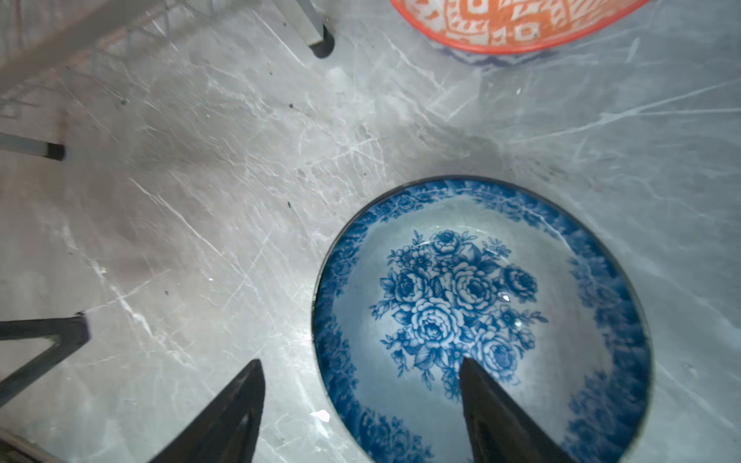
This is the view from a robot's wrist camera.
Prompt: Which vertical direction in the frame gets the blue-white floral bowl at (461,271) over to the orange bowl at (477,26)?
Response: up

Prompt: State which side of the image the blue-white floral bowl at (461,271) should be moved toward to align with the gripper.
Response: left

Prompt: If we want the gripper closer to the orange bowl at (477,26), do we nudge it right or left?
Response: right

